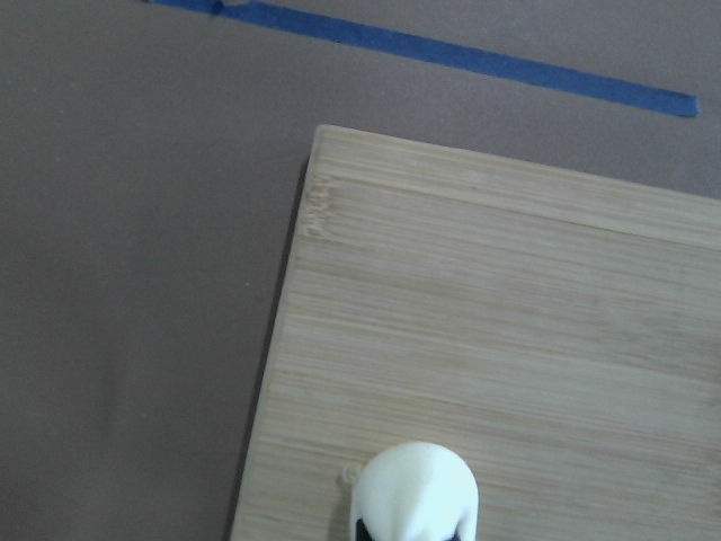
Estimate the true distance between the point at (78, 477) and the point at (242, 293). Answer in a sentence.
The distance separating the point at (78, 477) and the point at (242, 293) is roughly 8.2 centimeters.
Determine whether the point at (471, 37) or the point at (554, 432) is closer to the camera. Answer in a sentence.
Measured from the camera, the closer of the point at (471, 37) and the point at (554, 432) is the point at (554, 432).
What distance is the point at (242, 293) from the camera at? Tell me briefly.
The depth at the point at (242, 293) is 18.8 centimeters.
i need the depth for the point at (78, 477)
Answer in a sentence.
The estimated depth of the point at (78, 477) from the camera is 17.6 centimeters.
